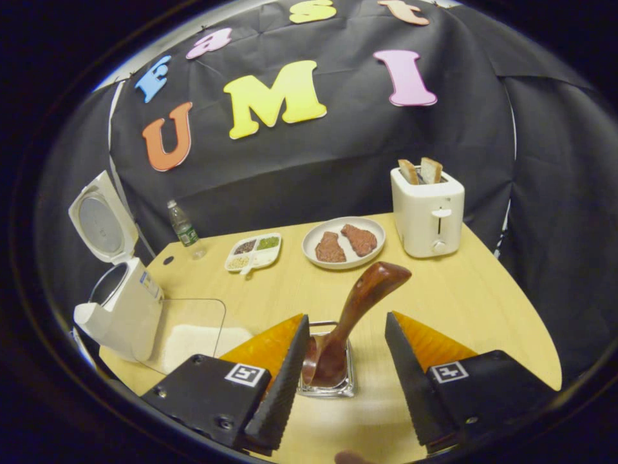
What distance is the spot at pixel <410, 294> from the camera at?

310 mm

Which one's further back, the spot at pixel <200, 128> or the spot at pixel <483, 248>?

the spot at pixel <200, 128>

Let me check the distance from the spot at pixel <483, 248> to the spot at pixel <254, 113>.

834 mm

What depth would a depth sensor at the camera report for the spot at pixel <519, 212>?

512 mm

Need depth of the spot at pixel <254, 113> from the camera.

606 mm

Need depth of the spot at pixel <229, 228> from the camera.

807 mm

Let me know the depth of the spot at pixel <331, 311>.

328 mm

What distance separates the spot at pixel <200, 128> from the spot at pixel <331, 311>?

831 mm

